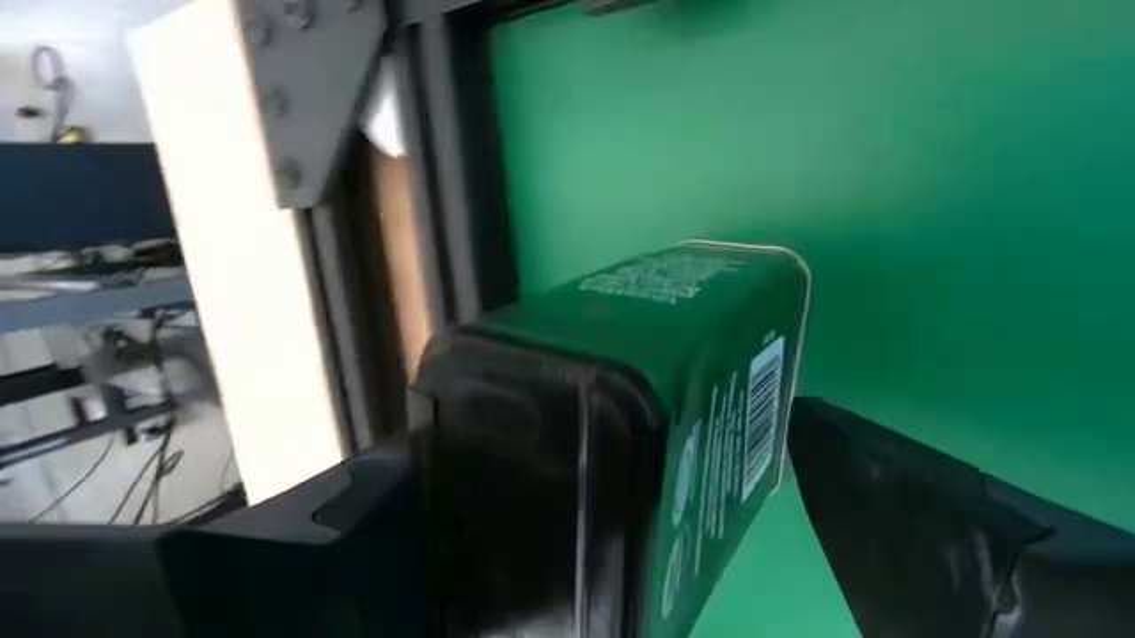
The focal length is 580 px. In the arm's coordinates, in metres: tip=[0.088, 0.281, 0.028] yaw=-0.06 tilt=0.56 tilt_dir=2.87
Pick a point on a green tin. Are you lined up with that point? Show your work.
Green tin: pixel (683, 417)
Where the gripper would land: (625, 426)
Offset right in the picture ~ 0.024 m
Offset up in the picture ~ 0.018 m
Picture right, in the arm's axes = (cos(yaw), sin(yaw)) = (cos(-0.06), sin(-0.06)) = (0.998, -0.060)
Picture up, in the arm's axes = (-sin(yaw), cos(yaw)) = (0.060, 0.998)
Move = offset right * picture right + offset up * picture up = 0.024 * (0.998, -0.060) + 0.018 * (0.060, 0.998) = (0.025, 0.017) m
New position = tip + move = (0.088, 0.281) + (0.025, 0.017) = (0.113, 0.298) m
Distance to move = sqrt(0.025**2 + 0.017**2) = 0.030 m
Lined up (within 0.02 m)? 0.030 >= 0.02, so no
